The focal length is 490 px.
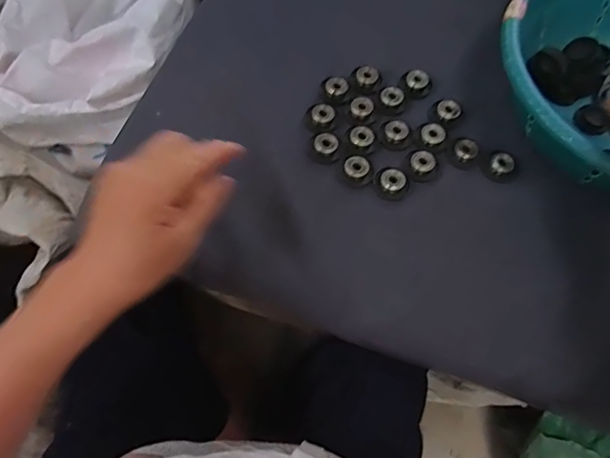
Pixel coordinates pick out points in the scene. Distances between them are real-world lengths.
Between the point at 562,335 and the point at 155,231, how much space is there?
0.309m

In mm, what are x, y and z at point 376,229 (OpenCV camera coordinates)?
(62, 0, 430)

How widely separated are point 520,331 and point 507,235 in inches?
3.08

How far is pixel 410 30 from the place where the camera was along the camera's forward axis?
2.368 feet

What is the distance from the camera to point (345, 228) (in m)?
0.430

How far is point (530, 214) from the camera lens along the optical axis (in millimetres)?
410

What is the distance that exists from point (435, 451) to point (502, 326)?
51.6 centimetres

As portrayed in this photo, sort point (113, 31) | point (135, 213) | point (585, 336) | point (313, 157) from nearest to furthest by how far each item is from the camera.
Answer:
1. point (135, 213)
2. point (585, 336)
3. point (313, 157)
4. point (113, 31)

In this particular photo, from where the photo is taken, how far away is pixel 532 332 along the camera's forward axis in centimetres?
38.3

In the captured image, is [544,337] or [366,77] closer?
[544,337]

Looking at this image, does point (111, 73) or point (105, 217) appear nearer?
point (105, 217)

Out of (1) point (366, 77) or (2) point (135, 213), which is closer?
(2) point (135, 213)

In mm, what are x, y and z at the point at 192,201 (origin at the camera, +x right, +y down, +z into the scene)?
(-73, -18, 319)

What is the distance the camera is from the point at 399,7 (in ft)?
2.348

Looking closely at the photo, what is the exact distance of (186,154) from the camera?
319mm

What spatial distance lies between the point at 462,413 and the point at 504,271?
51.1 cm

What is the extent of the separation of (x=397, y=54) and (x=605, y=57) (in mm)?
302

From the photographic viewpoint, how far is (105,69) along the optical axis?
639 mm

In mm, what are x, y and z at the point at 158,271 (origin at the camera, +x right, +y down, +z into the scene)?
(-93, 27, 313)

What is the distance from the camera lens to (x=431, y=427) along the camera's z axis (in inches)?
32.32

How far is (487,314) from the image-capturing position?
0.394m

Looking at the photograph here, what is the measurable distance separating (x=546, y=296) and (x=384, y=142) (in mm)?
193

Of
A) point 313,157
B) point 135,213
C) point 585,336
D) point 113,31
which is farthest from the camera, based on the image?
point 113,31
